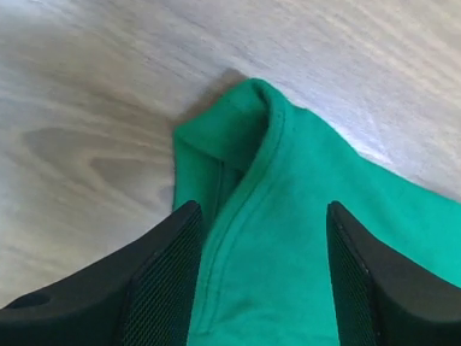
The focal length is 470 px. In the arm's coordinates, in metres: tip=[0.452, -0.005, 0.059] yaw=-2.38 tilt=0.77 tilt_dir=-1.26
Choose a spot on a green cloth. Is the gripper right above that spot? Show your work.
Green cloth: pixel (262, 165)
Where the gripper would land: (226, 174)
Gap right in the picture ≈ 0.012 m
Gap up in the picture ≈ 0.005 m
Picture right, in the arm's axes = (cos(yaw), sin(yaw)) = (cos(-2.38), sin(-2.38)) = (-0.724, -0.690)
Picture up, in the arm's axes = (-sin(yaw), cos(yaw)) = (0.690, -0.724)
Move = gap right × picture right + gap up × picture up = 0.012 × (-0.724, -0.690) + 0.005 × (0.690, -0.724) = (-0.005, -0.012) m
Target = tip + move = (0.452, -0.005) + (-0.005, -0.012) = (0.447, -0.017) m
Distance to move = √((-0.005)² + (-0.012)²) = 0.013 m
Lined up (within 0.02 m)? 0.013 < 0.02, so yes
